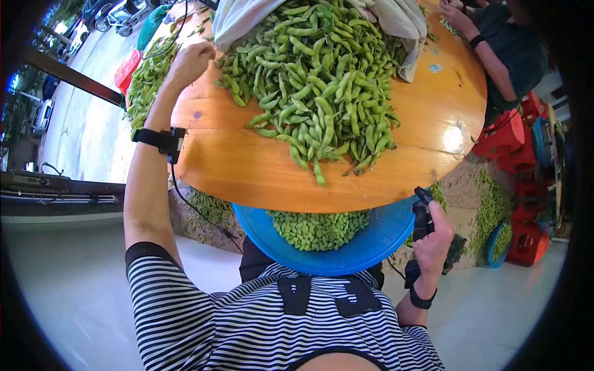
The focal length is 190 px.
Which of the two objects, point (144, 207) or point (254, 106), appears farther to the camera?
point (254, 106)

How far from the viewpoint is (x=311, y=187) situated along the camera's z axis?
0.310 meters

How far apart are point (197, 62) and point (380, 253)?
49.4 centimetres

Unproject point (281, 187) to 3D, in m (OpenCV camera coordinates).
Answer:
(-0.009, 0.021, 0.315)

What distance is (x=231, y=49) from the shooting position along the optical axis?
0.315 m

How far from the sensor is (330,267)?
0.344 metres

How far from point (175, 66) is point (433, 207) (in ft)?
1.583

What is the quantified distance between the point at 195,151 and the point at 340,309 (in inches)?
15.04

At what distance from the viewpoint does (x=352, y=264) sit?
33.8cm

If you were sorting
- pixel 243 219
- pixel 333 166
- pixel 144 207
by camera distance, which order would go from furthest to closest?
pixel 243 219, pixel 333 166, pixel 144 207

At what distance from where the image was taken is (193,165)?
0.338 m

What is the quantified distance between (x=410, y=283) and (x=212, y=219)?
1.104 meters

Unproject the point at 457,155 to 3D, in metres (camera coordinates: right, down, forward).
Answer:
(0.362, -0.042, 0.280)

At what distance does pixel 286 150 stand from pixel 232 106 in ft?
0.456

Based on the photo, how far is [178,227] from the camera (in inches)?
44.82

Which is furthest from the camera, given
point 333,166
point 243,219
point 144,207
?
point 243,219

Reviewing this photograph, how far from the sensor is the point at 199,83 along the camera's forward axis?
14.21 inches

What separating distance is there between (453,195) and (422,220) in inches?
50.14

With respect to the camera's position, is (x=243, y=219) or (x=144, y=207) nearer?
(x=144, y=207)

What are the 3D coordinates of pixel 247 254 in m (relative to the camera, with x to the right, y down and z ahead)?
(-0.123, 0.247, 0.544)

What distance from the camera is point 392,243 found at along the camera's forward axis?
0.320 m

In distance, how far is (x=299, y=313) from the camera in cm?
22.2
